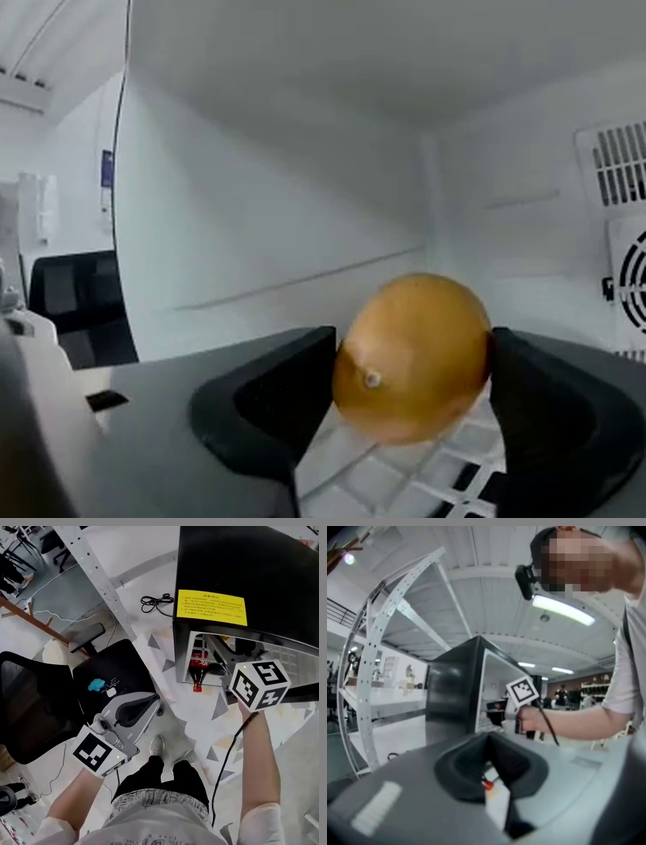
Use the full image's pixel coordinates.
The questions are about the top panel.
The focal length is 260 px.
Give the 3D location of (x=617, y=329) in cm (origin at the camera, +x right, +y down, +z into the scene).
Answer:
(17.1, 5.8, 9.5)

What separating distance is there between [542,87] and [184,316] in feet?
0.749

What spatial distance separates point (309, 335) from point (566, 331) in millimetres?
165

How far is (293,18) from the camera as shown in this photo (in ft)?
0.228

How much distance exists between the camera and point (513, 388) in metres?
0.065

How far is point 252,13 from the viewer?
0.219 feet

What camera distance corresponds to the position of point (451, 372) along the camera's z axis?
0.079 meters

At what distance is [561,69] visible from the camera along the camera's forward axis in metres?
0.076

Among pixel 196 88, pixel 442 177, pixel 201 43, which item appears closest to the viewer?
pixel 201 43

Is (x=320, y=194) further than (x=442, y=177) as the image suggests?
No

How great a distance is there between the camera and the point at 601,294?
101mm

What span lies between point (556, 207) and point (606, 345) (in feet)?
0.328

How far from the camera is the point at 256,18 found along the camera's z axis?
0.069 meters

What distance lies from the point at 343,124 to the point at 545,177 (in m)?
0.135

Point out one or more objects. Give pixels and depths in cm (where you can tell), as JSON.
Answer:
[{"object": "round orange-yellow fruit", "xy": [413, 353], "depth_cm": 8.0}, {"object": "wire shelf", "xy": [393, 503]}]

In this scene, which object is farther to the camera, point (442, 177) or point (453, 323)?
point (442, 177)

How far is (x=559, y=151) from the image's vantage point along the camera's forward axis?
10.4 centimetres

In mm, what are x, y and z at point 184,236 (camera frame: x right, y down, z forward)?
(-59, -8, 112)
